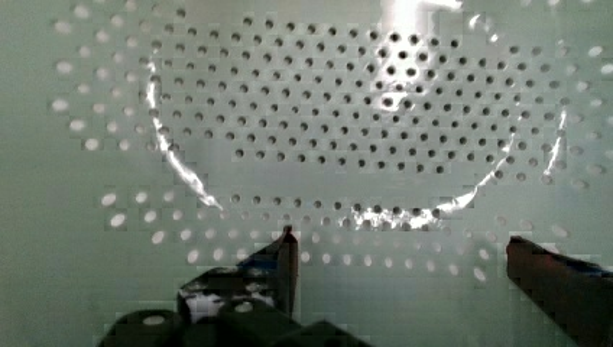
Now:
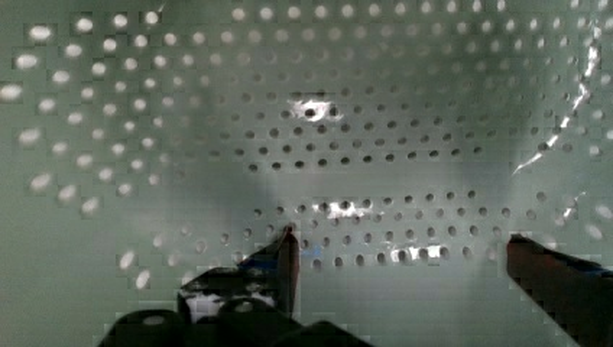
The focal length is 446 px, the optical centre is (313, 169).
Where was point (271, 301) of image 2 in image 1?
on the gripper
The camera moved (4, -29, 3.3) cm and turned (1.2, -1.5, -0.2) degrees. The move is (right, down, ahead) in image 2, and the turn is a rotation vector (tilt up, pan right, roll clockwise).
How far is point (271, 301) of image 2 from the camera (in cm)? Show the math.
Match in image 1: it moves with the camera, so can't triangulate
Depth ≈ 11.0 cm
